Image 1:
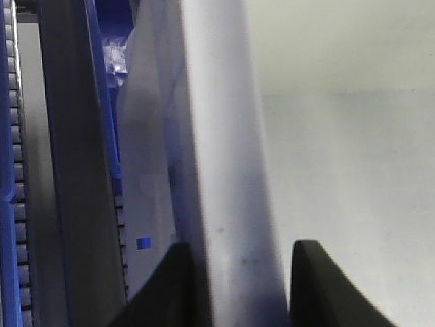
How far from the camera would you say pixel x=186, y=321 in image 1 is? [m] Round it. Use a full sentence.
The camera is separated from pixel x=186, y=321 in image 1 by 0.10 metres.
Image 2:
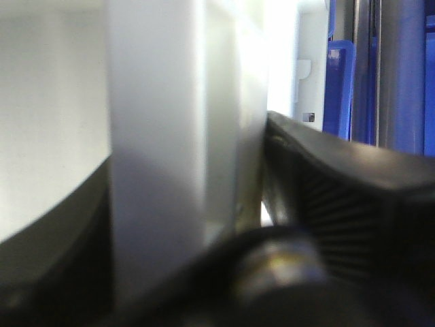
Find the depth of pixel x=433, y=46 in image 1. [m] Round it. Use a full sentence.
The z-distance from the camera to pixel x=433, y=46 in image 1 is 0.28 metres.
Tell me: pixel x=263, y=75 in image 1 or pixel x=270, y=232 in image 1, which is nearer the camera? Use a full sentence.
Comparing how far pixel x=263, y=75 in image 1 and pixel x=270, y=232 in image 1 are from the camera, the nearer is pixel x=270, y=232 in image 1.
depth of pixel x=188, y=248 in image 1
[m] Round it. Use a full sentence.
The z-distance from the camera to pixel x=188, y=248 in image 1 is 0.11 metres.
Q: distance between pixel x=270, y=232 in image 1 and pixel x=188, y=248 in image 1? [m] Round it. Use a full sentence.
The segment joining pixel x=270, y=232 in image 1 and pixel x=188, y=248 in image 1 has a length of 0.02 metres.
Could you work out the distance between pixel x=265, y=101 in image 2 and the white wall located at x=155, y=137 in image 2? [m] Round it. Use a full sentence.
A straight line from pixel x=265, y=101 in image 2 to the white wall located at x=155, y=137 in image 2 would be 0.06 metres long.
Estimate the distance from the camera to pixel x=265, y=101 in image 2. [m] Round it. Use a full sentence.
From the lens, pixel x=265, y=101 in image 2 is about 0.12 metres away.
